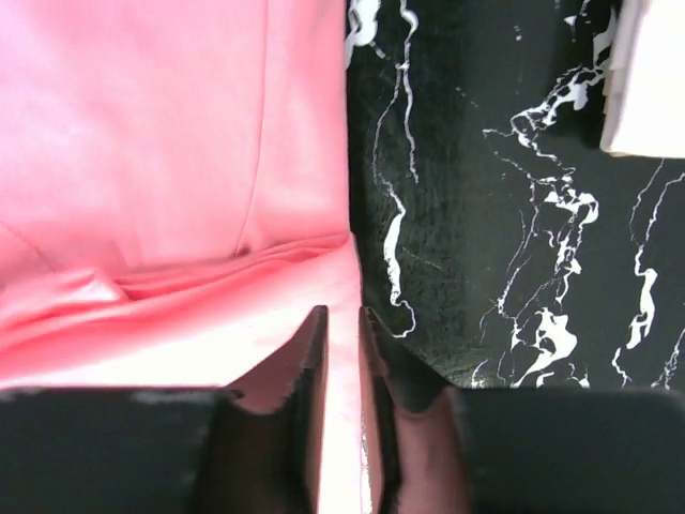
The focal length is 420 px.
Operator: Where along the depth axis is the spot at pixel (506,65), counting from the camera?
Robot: Looks like 173 mm.
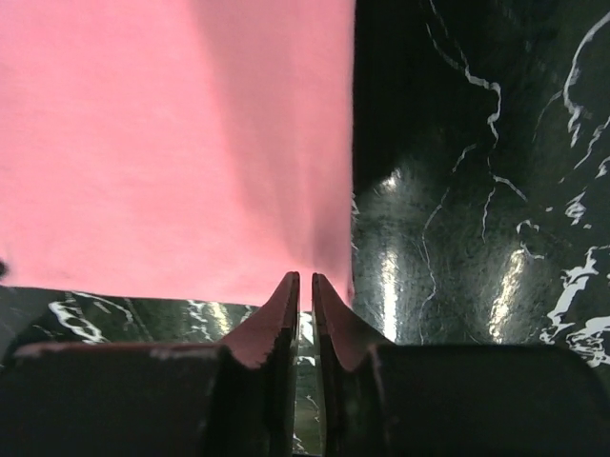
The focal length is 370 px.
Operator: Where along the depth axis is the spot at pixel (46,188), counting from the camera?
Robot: Looks like 168 mm.
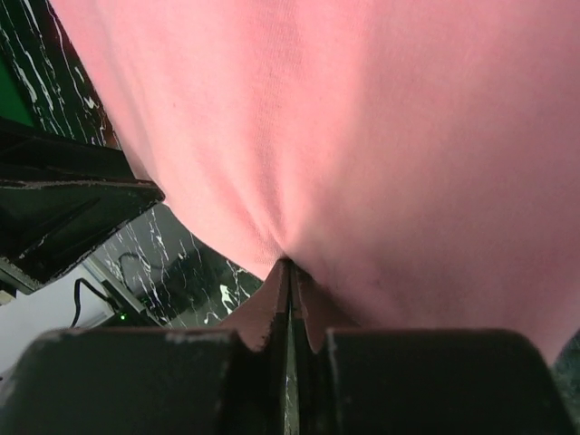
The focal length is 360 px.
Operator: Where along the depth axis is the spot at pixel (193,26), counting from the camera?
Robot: Looks like 107 mm.
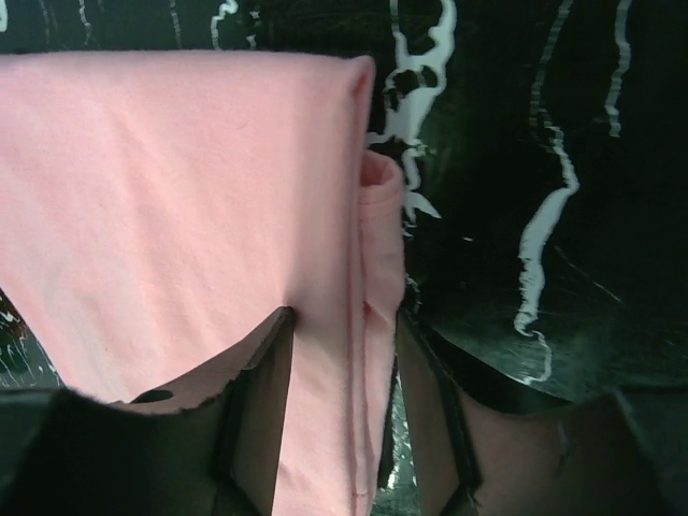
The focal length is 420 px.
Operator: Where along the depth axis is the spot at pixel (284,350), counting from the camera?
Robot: Looks like 126 mm.
